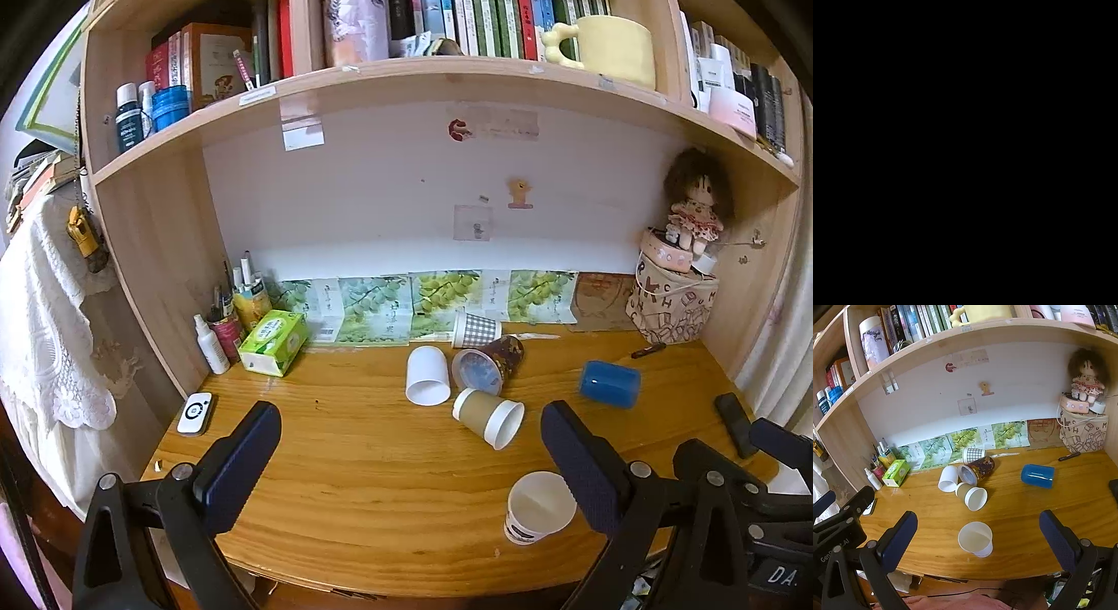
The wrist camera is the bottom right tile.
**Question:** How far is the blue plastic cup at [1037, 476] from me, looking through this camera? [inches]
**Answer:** 16.6 inches

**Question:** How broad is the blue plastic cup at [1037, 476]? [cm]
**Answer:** 6.7 centimeters

